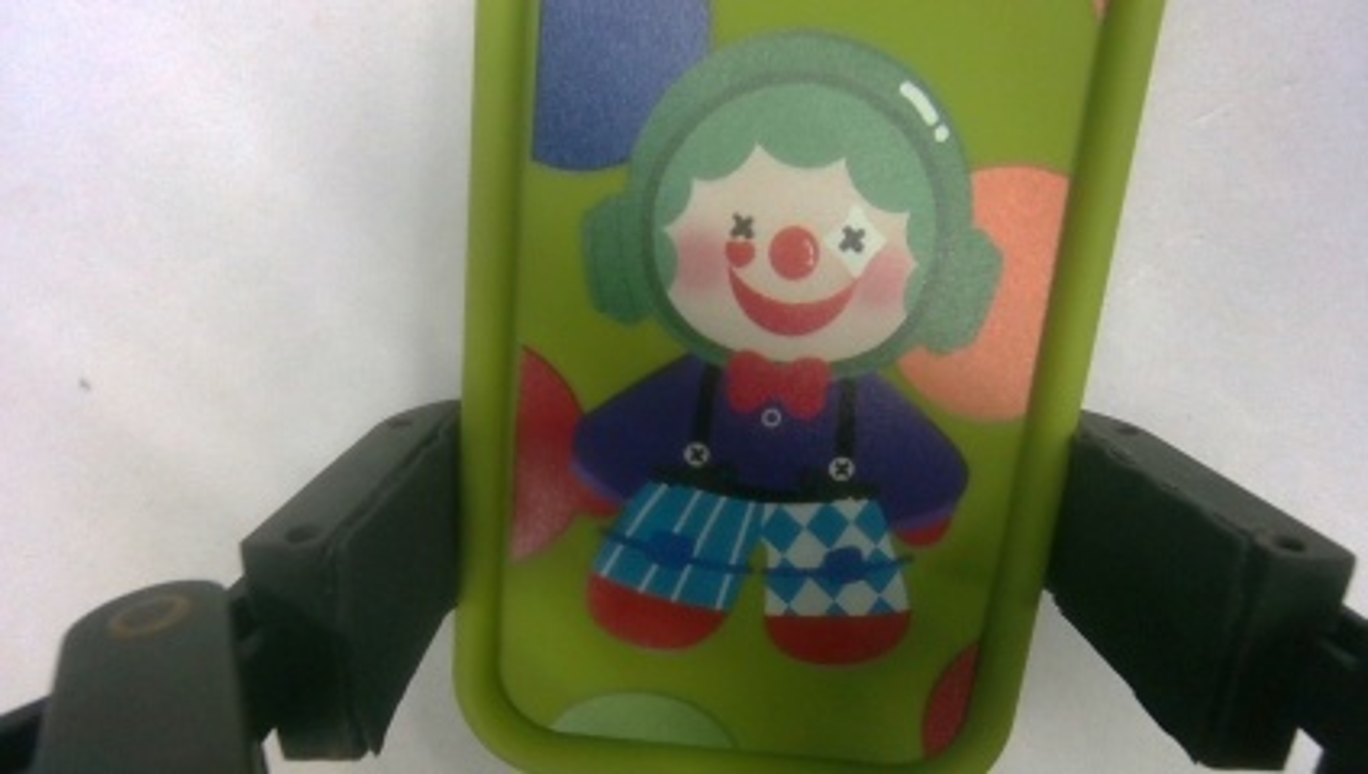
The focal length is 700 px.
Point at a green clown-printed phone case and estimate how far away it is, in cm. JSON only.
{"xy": [801, 185], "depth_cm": 7.4}
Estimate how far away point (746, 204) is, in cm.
7.4
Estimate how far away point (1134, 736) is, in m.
0.111
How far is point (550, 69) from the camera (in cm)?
7.3
